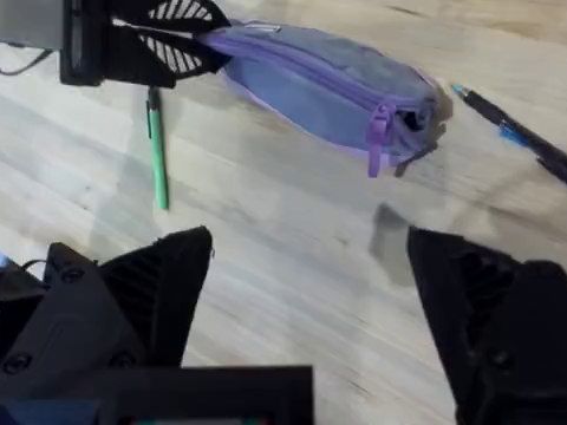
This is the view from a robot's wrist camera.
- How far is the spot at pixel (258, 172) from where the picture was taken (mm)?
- around 447 mm
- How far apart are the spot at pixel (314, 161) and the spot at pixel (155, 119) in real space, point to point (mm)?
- around 200 mm
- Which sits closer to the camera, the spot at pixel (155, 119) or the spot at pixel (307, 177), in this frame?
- the spot at pixel (307, 177)
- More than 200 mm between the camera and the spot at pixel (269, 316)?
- yes
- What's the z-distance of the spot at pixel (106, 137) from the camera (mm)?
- around 546 mm
